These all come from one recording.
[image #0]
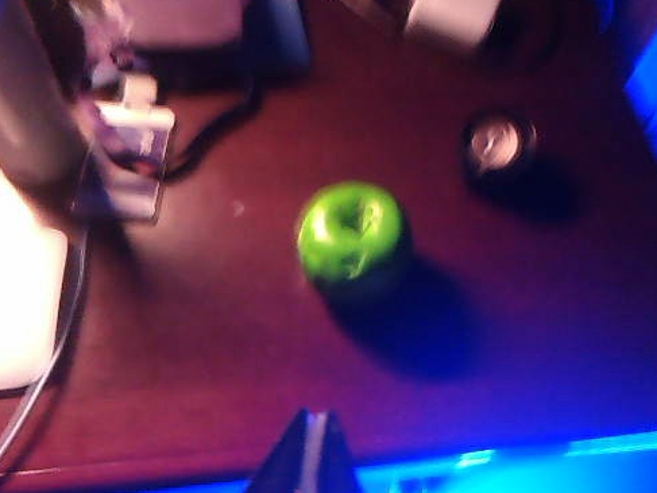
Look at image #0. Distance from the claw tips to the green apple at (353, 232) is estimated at 31 cm.
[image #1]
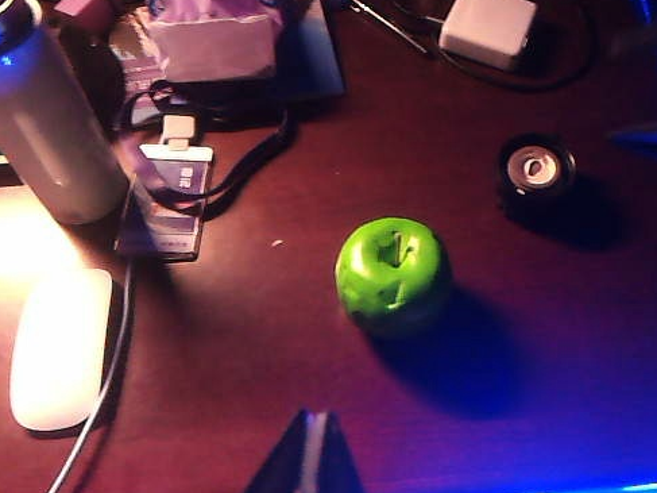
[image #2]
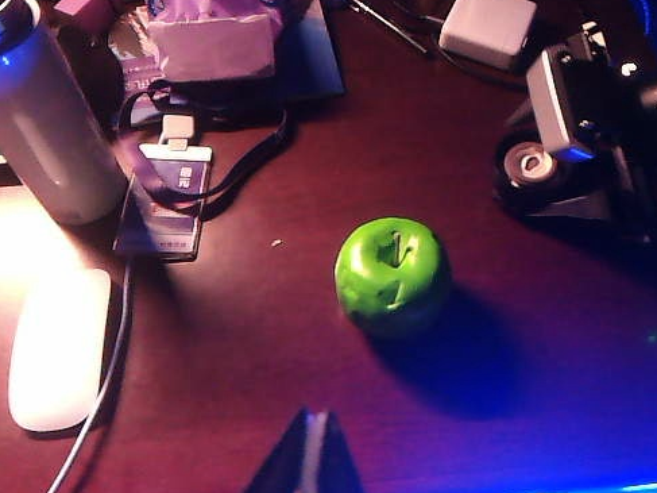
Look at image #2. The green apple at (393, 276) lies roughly 30 cm from the fingertips.
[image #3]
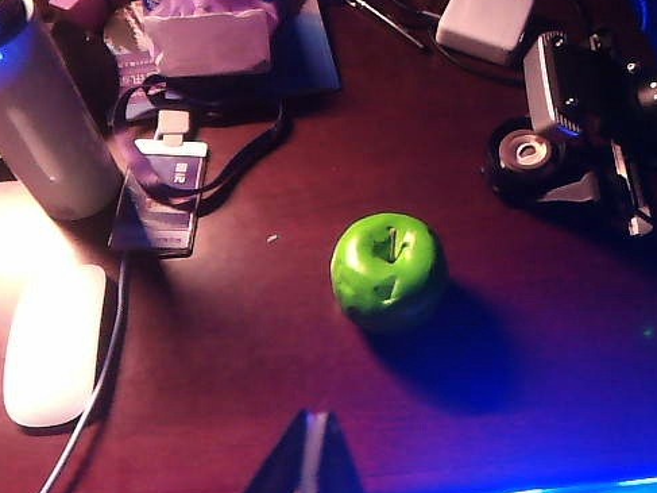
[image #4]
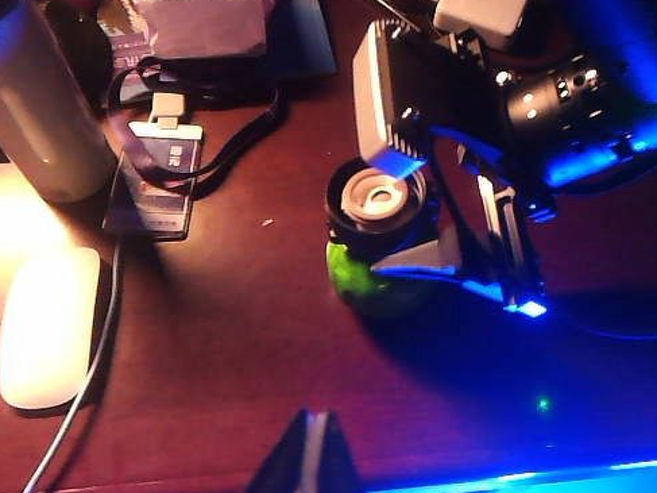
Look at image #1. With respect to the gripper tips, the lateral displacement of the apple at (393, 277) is 2 cm to the right.
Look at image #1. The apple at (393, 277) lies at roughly 40 cm from the camera.
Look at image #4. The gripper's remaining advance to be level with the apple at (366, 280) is 24 cm.
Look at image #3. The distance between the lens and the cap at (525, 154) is 49 cm.
